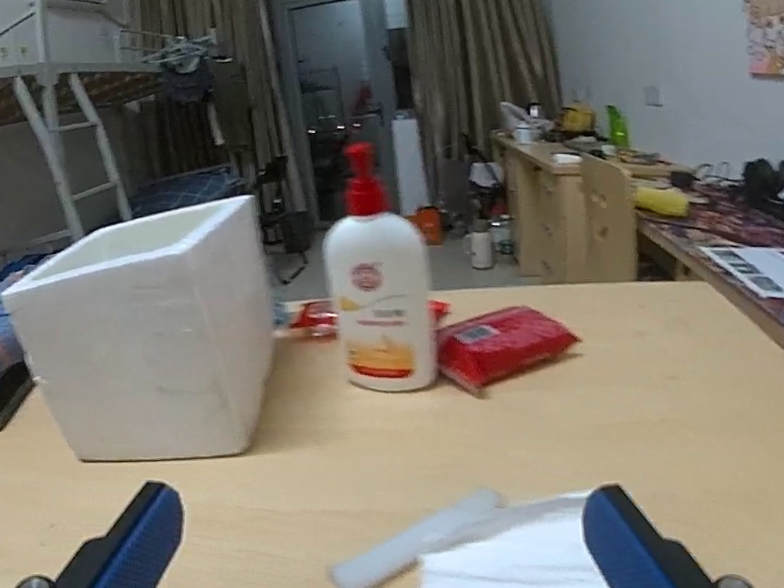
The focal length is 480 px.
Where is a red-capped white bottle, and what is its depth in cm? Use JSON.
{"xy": [373, 251], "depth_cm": 34.2}
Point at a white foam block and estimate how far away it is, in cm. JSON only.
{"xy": [142, 328], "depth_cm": 29.0}
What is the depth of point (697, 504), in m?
0.241
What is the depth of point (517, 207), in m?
2.453
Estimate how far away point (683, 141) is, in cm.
144.9
